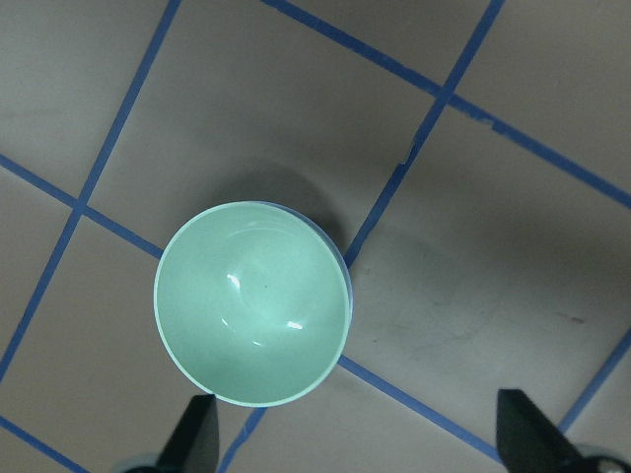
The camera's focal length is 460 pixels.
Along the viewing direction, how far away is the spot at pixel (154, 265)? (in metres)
0.422 m
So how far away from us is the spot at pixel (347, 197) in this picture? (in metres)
0.397 m
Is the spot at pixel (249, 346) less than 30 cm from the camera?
No
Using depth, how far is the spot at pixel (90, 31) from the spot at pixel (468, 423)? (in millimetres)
484 mm
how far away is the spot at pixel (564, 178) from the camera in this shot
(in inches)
14.8 in
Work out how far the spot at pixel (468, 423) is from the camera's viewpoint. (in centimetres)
40.6 cm
